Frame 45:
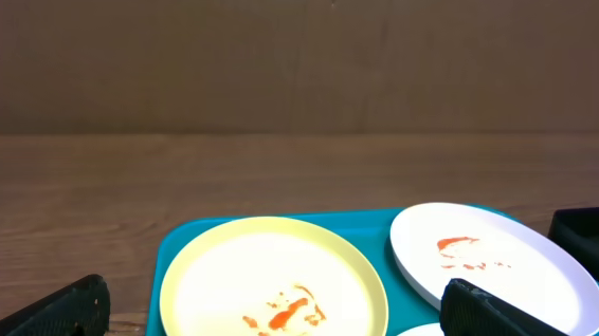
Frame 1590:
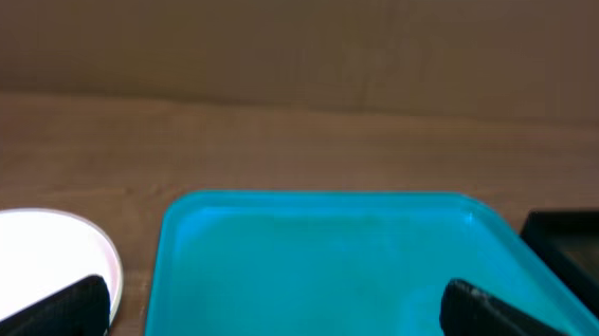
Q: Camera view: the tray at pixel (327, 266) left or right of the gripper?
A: right
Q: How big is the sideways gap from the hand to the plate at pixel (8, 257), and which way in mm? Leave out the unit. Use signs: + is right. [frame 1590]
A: -237
